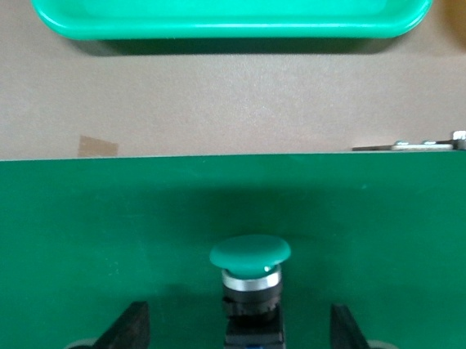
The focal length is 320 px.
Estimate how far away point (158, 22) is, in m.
0.201
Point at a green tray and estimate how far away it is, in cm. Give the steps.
Location: (78, 20)
Opposite edges: (42, 19), (420, 19)
Apparent size = 420 − 42 = 378 px
True size ≈ 23.6 cm
Distance = focal length × true size / apparent size = 320 × 23.6 / 378 = 20.0 cm
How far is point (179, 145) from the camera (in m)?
0.234
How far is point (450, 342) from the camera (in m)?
0.179
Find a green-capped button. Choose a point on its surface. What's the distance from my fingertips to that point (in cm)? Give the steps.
Where the fingertips would meet: at (242, 312), depth ≈ 16.4 cm
Green-capped button: at (249, 257), depth ≈ 14.4 cm
Forward = object depth − fingertip depth = 14.4 − 16.4 = -2.0 cm
Right of the fingertips ≈ 0.4 cm
Down from the fingertips ≈ -3.3 cm
Distance = √(forward² + right² + down²) = √((-2.0)² + 0.4² + (-3.3)²) = 3.9 cm
